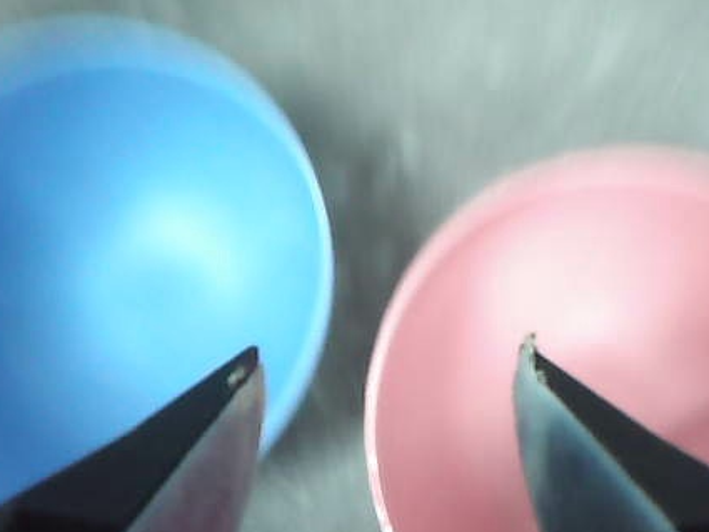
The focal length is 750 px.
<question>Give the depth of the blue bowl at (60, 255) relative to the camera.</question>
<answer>Approx. 27.1 centimetres</answer>
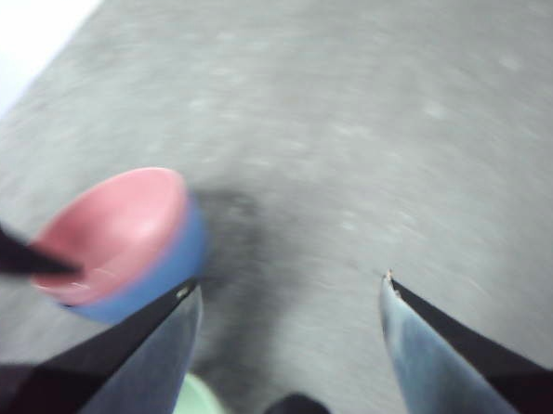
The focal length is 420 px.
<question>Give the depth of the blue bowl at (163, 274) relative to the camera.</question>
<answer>Approx. 32.6 centimetres</answer>
